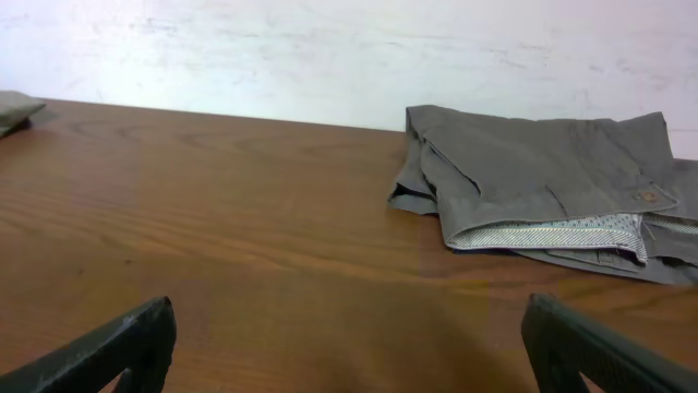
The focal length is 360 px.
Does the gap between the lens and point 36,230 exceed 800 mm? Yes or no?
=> no
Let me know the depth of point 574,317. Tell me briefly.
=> Its depth is about 77 mm.
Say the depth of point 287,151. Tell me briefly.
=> Looks like 529 mm.
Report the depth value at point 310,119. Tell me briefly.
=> 618 mm.
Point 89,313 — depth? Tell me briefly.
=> I'd estimate 282 mm.
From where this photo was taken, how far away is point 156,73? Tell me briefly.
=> Its depth is about 616 mm.
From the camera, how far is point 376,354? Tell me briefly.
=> Around 265 mm.
